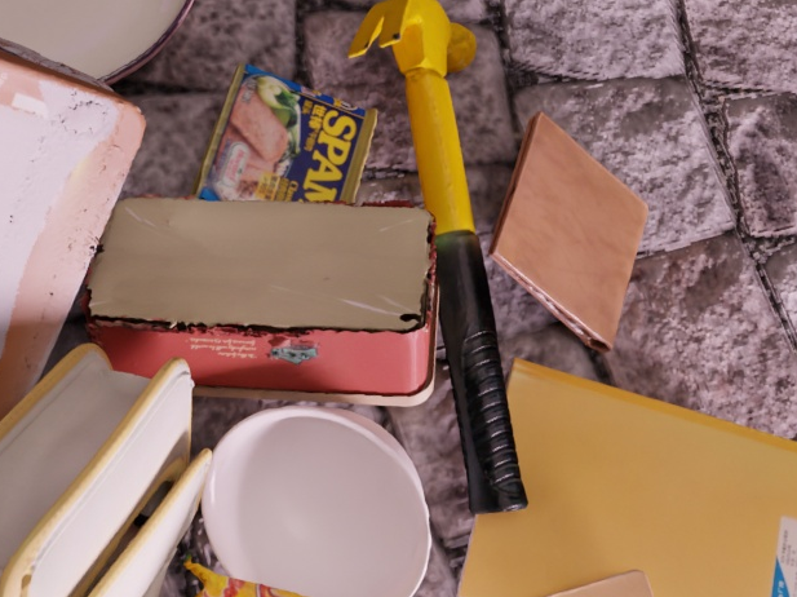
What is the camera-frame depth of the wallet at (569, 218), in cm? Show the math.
Edge pixels: (538, 113), (604, 351)
Real size across the line of sight ≈ 14.6 cm
Apparent size = √((604 - 538)² + (351 - 113)²) = 247 px
Focal length ≈ 1190 px
Depth = focal length · real size / apparent size = 1190 · 14.6 / 247 = 70.3 cm
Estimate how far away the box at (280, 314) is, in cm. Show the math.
Edge pixels: (83, 299), (437, 314)
Real size across the line of sight ≈ 17.4 cm
Apparent size = √((437 - 83)² + (314 - 299)²) = 354 px
Depth = focal length · real size / apparent size = 1190 · 17.4 / 354 = 58.5 cm
